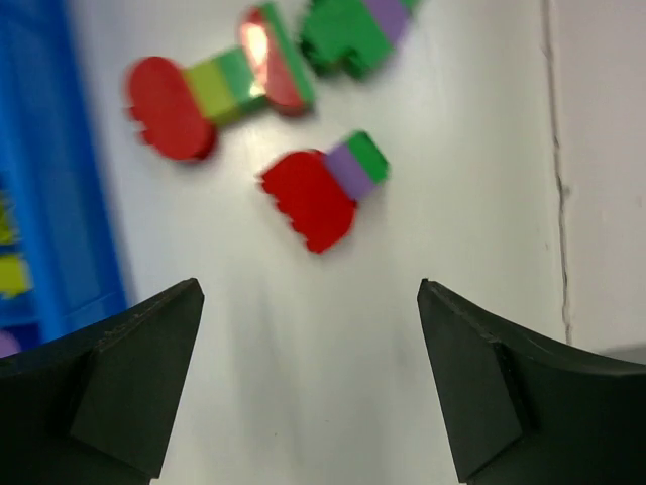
What depth would a depth sensor at the camera report for the green lego at (x=341, y=35)?
[A] 16.4 cm [B] 23.9 cm
B
Measure the sideways offset of the green lego at (x=341, y=35) from the jaws.
1.7 cm right
In this wrist-cam shot, is the green brick at (x=359, y=141) on the left or the right side of the fingers?
[A] left [B] right
B
Looking down the gripper's axis, how far ahead of the tips is the purple brick at (x=341, y=164)?
[A] 9.6 cm [B] 4.5 cm
A
